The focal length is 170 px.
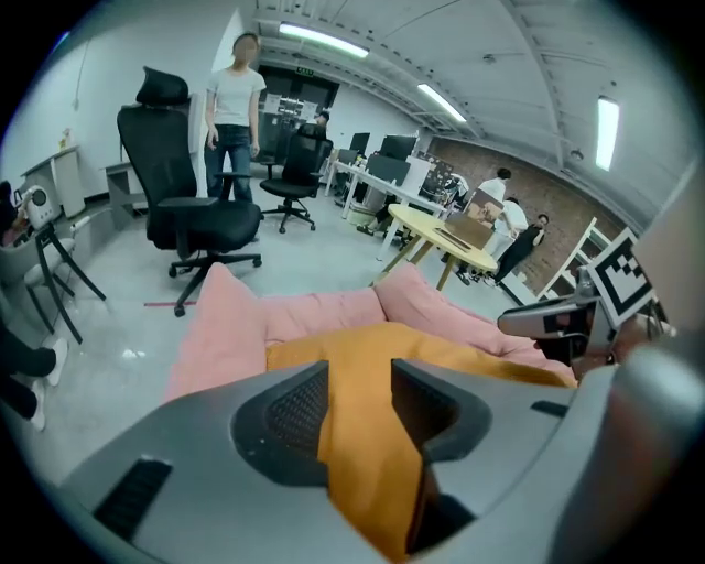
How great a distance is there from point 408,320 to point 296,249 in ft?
4.259

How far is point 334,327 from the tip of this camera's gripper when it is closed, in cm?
39.5

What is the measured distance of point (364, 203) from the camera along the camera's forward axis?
2333mm

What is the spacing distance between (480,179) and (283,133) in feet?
15.343

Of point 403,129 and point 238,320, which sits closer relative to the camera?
point 238,320

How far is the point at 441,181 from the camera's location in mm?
1338

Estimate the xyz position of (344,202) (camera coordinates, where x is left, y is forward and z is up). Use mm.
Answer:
(202, 3027, 1548)

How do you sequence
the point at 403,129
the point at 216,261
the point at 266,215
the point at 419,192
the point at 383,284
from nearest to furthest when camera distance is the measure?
the point at 383,284, the point at 216,261, the point at 419,192, the point at 266,215, the point at 403,129

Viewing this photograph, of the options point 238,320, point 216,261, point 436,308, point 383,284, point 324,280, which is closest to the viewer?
point 238,320

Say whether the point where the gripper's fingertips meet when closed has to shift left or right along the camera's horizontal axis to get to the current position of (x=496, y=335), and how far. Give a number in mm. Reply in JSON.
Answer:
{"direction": "right", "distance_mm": 322}

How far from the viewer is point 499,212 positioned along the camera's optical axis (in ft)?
1.948

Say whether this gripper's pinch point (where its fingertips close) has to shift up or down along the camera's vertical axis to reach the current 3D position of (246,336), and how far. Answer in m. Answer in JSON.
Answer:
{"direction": "down", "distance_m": 0.037}

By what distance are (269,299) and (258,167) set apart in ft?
14.273

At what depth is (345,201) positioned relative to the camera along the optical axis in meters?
3.072

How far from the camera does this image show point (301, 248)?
1.512 m

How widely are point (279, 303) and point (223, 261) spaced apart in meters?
0.788

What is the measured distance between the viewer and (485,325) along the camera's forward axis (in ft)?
1.148

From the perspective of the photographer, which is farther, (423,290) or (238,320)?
(423,290)

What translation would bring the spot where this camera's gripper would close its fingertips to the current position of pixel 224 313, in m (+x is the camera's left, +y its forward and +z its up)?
(0.224, 0.123, 0.002)

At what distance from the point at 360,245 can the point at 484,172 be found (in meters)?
3.708

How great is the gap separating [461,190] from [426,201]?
0.878m

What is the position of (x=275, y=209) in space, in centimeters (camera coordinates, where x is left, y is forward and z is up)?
(89.3, 170.6, 82.5)

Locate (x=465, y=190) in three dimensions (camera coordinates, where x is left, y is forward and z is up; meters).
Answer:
(-1.443, 1.786, 1.210)

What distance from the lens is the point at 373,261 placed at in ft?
5.792

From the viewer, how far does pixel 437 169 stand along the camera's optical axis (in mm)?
1274

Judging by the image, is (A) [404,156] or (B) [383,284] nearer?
(B) [383,284]

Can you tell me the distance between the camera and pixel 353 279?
142.6 centimetres
